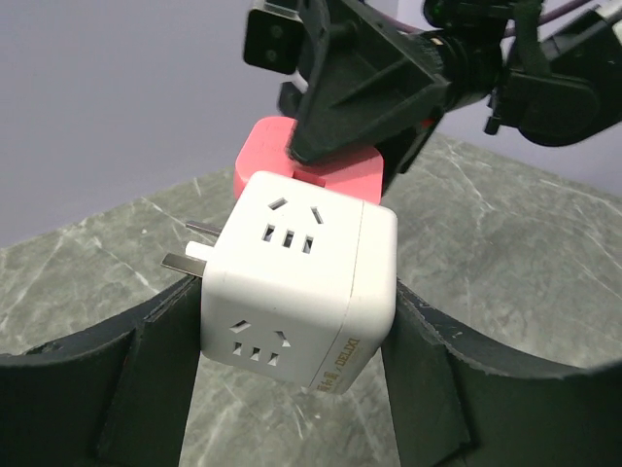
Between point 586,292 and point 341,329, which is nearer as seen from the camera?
point 341,329

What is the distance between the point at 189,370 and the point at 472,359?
0.088 metres

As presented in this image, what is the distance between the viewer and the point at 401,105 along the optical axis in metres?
0.169

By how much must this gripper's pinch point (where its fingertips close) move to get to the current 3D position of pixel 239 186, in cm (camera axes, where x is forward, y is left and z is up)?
(1.2, 2.4, 3.9)

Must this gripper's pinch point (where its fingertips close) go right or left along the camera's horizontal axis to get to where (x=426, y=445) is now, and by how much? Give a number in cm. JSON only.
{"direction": "right", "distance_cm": 3.2}

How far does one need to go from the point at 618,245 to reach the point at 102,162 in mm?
721

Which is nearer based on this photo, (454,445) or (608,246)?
(454,445)

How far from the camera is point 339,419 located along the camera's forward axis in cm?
32.1

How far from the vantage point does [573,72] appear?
0.222 m

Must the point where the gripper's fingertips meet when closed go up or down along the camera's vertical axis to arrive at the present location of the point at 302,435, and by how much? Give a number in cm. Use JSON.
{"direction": "down", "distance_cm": 14.6}

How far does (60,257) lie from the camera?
0.489 metres

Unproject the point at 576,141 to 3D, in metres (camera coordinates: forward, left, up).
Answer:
(0.237, -0.168, 0.059)

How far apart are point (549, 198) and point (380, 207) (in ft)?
1.878

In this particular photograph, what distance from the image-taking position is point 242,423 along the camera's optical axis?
1.046 ft

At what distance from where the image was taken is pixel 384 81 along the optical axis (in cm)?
18.0

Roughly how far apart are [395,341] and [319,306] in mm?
27

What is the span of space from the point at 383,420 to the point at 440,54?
0.921 feet

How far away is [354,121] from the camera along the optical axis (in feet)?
0.552

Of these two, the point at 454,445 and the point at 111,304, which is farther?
the point at 111,304

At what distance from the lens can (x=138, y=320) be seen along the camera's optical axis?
94 mm

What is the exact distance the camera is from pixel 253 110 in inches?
26.53

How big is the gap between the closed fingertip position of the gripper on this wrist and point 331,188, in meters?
0.042

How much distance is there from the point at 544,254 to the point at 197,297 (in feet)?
1.617

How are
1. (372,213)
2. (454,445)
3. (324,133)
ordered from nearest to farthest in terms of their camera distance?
(454,445), (372,213), (324,133)

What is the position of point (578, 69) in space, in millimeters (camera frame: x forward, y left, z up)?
(221, -158, 98)

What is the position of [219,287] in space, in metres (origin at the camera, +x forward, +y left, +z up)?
(0.110, 0.026, -0.015)

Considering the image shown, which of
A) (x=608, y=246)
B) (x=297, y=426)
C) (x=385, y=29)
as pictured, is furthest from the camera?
(x=608, y=246)
